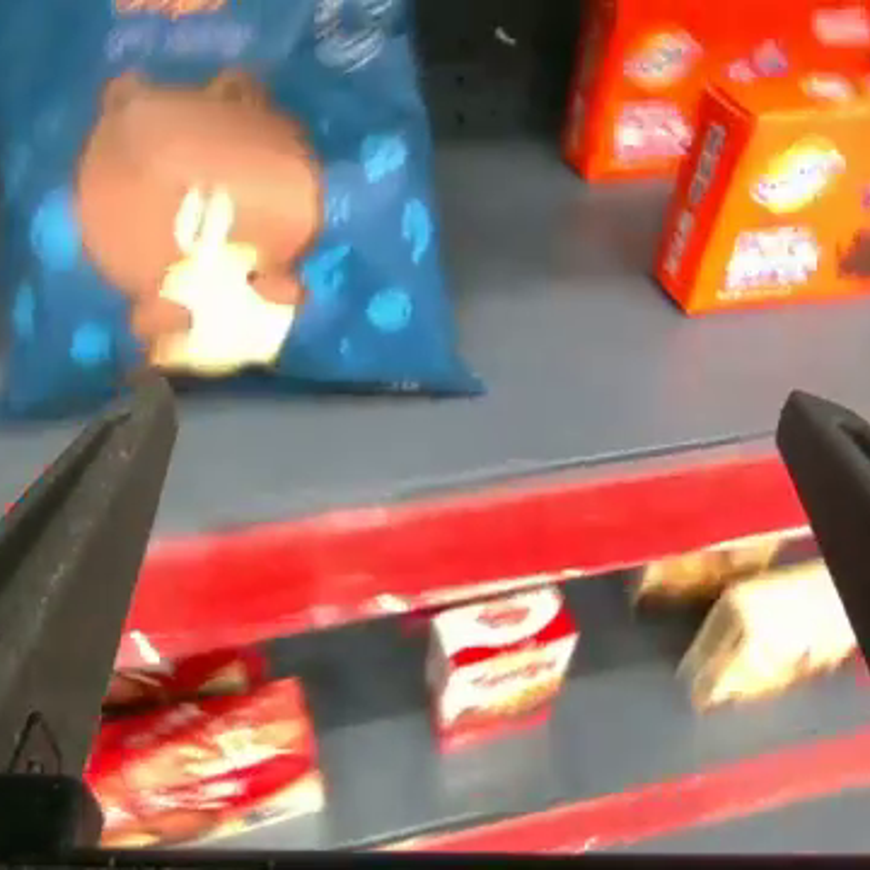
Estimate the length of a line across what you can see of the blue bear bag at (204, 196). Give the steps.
True size ≈ 15.9 cm
Edges: (4, 207), (431, 184)
Size in pixels = √((431 - 4)² + (207 - 184)²) = 428 px
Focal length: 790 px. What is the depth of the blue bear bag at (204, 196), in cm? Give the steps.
Depth = focal length × true size / size in pixels = 790 × 15.9 / 428 = 29.3 cm
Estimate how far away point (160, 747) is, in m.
0.54
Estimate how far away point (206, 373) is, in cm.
34.4
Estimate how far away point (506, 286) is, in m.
0.41
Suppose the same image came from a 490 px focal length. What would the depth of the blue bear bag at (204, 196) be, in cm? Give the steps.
Depth = focal length × true size / size in pixels = 490 × 15.9 / 428 = 18.2 cm
